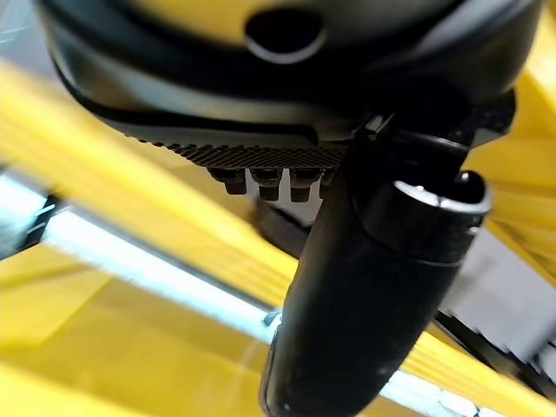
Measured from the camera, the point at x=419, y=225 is 58 millimetres away.
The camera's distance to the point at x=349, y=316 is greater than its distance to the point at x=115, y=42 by 29 millimetres.
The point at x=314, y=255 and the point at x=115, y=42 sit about 63 millimetres from each other.
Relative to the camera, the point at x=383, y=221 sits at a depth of 59 millimetres.
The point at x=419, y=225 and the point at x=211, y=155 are 64 millimetres apart.
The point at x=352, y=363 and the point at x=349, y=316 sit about 19 millimetres from each other.
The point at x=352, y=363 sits 79 millimetres from the camera.
